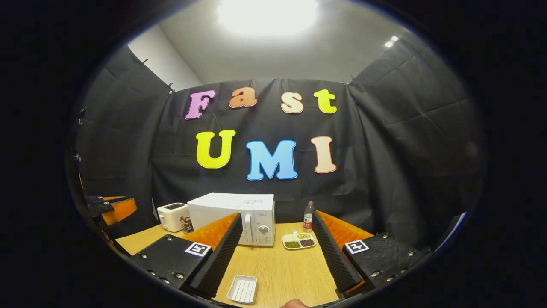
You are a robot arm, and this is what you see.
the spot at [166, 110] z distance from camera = 95.3 cm
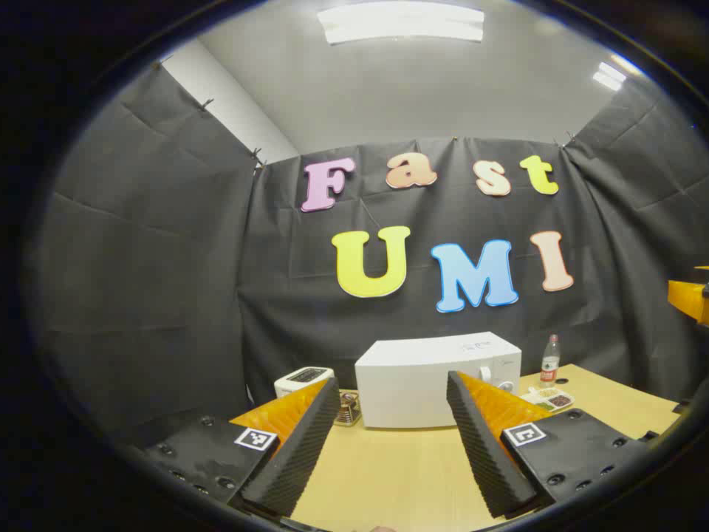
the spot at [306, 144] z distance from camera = 266.8 cm
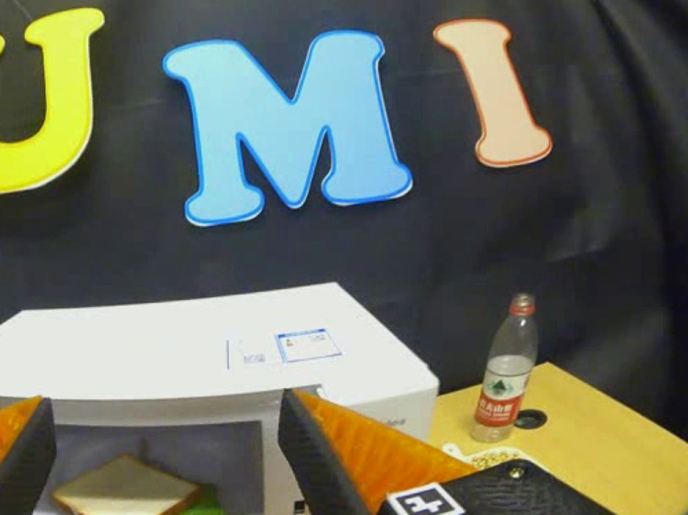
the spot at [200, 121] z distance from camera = 57.4 cm
